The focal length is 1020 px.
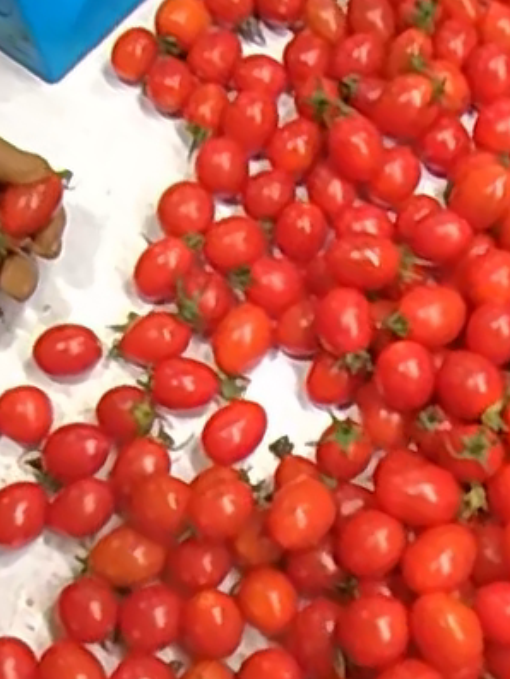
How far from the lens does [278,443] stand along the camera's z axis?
0.455 m

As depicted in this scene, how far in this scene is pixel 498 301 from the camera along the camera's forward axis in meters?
0.435

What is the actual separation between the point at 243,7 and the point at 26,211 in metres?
0.169

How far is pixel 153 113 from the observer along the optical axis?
20.90 inches

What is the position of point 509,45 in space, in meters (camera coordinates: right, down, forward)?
(0.126, -0.146, 0.510)

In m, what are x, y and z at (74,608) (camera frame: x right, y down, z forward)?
(-0.074, 0.111, 0.421)

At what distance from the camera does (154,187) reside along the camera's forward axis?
0.514m

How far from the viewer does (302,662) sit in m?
0.404

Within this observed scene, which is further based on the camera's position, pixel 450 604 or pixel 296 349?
pixel 296 349

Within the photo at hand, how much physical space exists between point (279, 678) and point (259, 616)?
0.084 feet

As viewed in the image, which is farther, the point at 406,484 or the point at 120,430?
the point at 120,430

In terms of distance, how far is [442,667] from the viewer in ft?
1.243

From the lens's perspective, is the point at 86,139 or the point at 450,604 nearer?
the point at 450,604

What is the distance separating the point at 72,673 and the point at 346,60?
1.043 feet

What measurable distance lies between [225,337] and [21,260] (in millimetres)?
97

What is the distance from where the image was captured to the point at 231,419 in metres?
0.443

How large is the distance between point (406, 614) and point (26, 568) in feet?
0.549

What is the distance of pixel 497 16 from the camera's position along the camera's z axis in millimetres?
518

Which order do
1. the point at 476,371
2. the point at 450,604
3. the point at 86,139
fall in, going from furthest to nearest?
the point at 86,139
the point at 476,371
the point at 450,604

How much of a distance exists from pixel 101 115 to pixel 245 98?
8.1 cm

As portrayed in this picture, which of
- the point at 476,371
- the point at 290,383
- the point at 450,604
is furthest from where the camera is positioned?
the point at 290,383

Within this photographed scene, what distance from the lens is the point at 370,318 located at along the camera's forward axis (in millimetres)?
440

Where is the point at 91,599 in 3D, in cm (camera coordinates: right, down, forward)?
(-6.7, 10.7, 41.9)
